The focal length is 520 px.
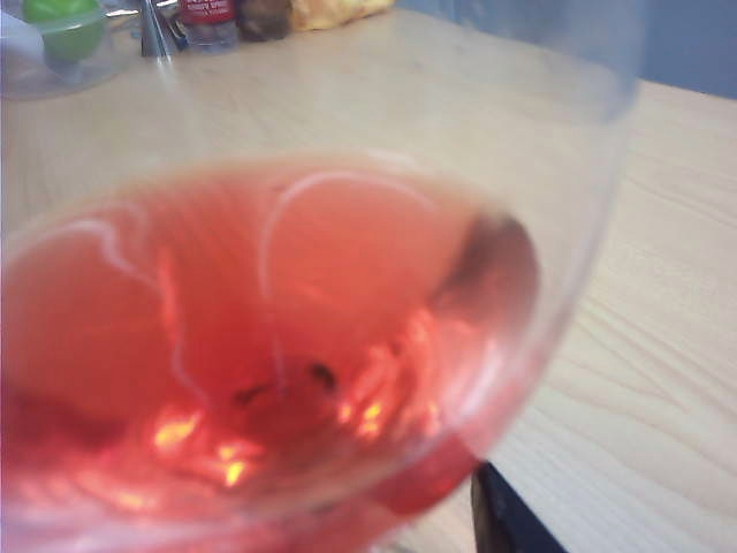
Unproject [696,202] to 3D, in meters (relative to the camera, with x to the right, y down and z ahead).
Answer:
(0.212, -0.048, 0.348)

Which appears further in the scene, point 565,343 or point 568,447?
point 565,343

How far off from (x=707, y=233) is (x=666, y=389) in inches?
5.72

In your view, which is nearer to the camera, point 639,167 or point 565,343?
point 565,343

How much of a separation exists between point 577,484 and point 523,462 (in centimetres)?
1.9

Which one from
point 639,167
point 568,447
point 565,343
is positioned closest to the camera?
point 568,447

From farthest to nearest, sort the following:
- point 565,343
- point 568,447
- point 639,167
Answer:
point 639,167 > point 565,343 > point 568,447

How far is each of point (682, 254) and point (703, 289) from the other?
0.034 m

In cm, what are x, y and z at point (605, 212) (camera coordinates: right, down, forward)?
(14.9, -4.0, 34.0)

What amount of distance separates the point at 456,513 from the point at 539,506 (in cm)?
2.8

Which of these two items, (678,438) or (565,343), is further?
(565,343)

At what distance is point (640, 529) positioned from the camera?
17.1cm

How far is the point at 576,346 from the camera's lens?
242 millimetres

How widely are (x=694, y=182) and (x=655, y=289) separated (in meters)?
0.145

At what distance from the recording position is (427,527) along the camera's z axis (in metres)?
0.174

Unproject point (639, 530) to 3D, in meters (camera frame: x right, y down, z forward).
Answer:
(0.086, 0.083, 0.171)

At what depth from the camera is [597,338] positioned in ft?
0.806

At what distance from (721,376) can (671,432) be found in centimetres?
4.4

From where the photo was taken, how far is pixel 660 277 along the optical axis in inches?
11.12

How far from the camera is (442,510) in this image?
0.178 meters

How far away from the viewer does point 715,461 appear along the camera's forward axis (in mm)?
190

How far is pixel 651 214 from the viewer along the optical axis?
0.336m

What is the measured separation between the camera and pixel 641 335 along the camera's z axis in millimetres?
246
